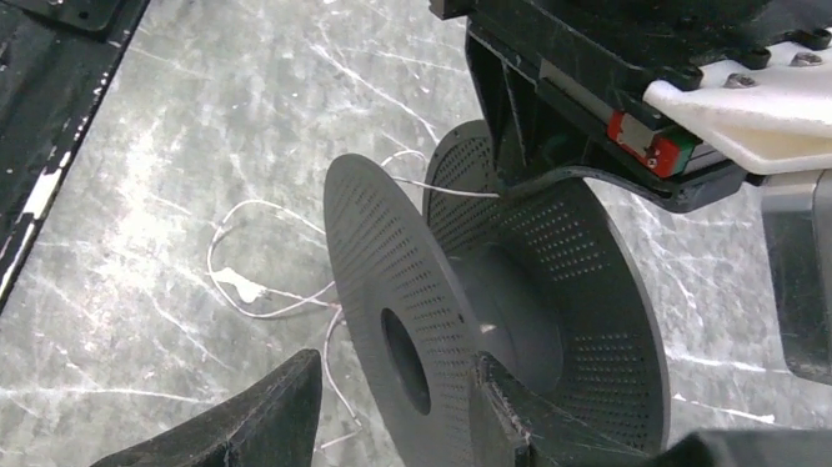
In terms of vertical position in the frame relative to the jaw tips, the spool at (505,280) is further up.
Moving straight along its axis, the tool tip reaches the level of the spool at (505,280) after 8.2 centimetres.
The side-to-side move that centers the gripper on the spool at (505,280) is 4.6 centimetres to the right.
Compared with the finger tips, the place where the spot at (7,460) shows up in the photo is lower.
